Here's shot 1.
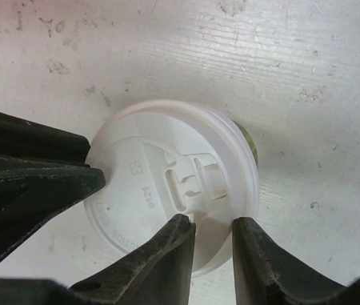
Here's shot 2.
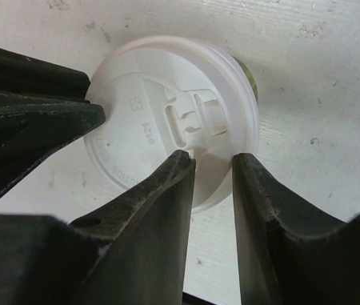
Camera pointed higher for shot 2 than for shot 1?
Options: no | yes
no
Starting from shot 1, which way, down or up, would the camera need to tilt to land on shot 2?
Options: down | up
down
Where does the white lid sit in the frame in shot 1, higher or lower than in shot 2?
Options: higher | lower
lower
